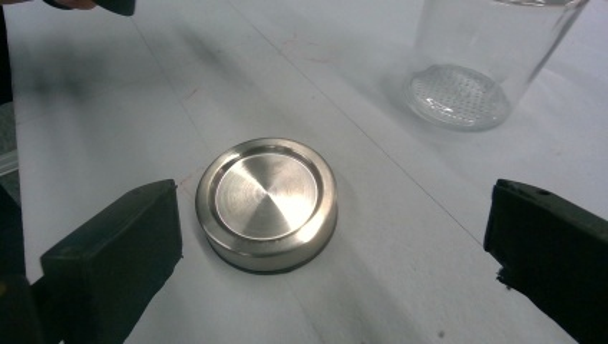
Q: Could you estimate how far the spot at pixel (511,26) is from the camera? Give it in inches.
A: Approximately 6.3 in
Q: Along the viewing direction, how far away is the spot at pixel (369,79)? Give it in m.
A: Approximately 0.240 m
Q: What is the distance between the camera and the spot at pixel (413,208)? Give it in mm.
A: Approximately 173 mm
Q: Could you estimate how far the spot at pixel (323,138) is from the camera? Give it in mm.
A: Approximately 205 mm
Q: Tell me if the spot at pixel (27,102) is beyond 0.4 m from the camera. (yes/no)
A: No
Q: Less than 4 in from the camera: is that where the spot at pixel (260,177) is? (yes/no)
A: No
